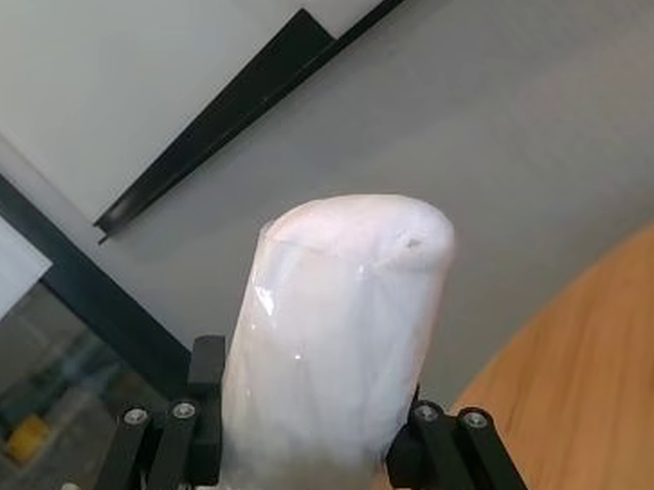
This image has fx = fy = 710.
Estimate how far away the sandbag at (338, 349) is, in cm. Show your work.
Actual span ≈ 3.7 cm
Opposite edges: (237, 322), (421, 372)
Span in the image = √((421 − 237)² + (372 − 322)²) = 191 px
Depth = focal length × actual span ÷ span in the image = 710 × 3.7 ÷ 191 = 13.8 cm
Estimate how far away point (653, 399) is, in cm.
40.0
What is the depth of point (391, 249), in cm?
12.7
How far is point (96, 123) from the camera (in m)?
1.34
